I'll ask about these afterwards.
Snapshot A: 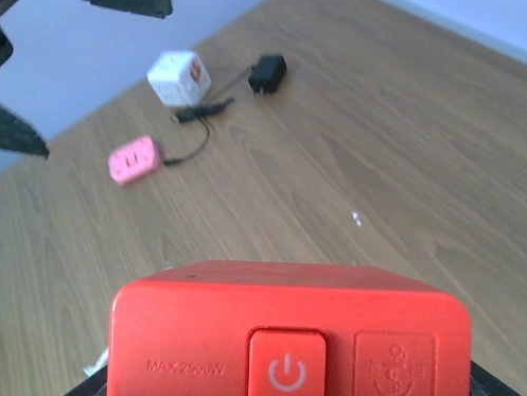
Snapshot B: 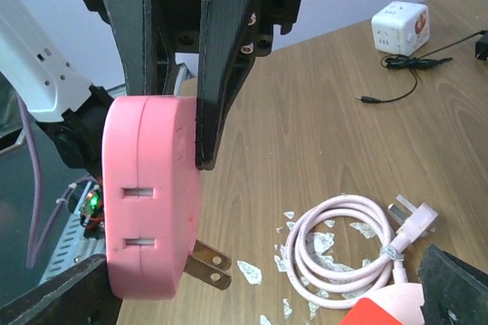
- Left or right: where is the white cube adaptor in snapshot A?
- left
